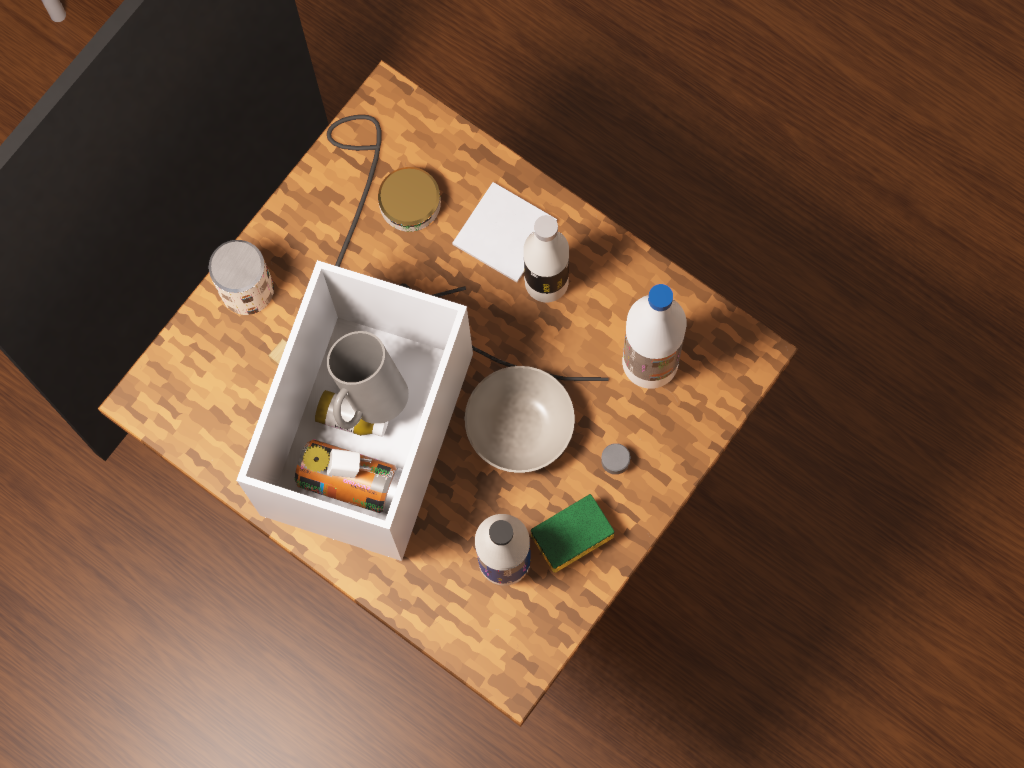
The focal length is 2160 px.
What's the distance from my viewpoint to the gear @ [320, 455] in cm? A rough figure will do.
279
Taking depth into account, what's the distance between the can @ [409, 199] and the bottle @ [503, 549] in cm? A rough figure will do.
54
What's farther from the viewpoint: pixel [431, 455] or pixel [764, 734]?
pixel [764, 734]
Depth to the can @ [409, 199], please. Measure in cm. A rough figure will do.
295
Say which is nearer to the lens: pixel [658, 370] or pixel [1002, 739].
pixel [658, 370]
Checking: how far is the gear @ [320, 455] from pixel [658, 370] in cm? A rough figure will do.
45
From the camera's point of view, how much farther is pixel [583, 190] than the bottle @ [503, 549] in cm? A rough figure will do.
107
